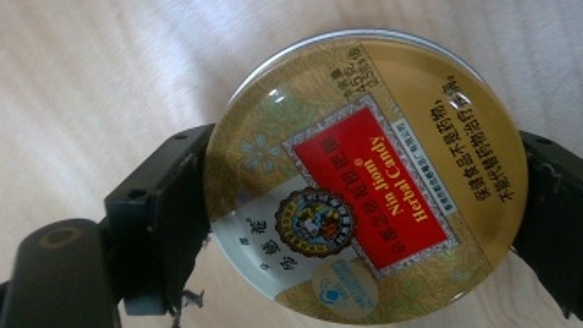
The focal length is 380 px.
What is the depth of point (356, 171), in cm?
7.4
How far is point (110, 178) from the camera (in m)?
0.115
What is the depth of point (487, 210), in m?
0.076
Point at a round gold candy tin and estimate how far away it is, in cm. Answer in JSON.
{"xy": [367, 163], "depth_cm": 7.3}
